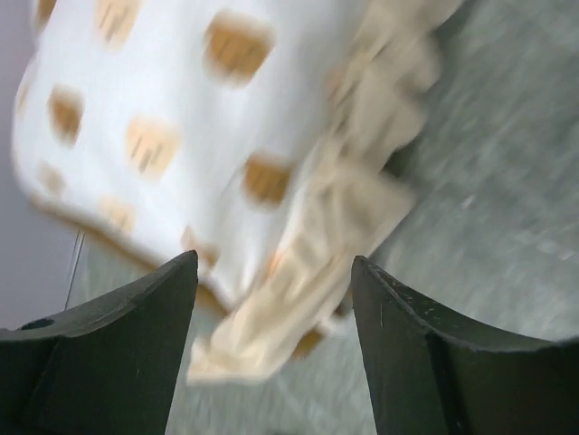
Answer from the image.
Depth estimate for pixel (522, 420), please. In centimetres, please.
The depth is 4.7 cm.
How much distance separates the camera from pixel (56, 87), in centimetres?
That's 25.6 cm.
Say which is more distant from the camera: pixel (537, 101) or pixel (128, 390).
Pixel (537, 101).
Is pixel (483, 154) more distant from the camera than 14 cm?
yes
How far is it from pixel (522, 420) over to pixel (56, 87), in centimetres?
Just about 31.5 cm.
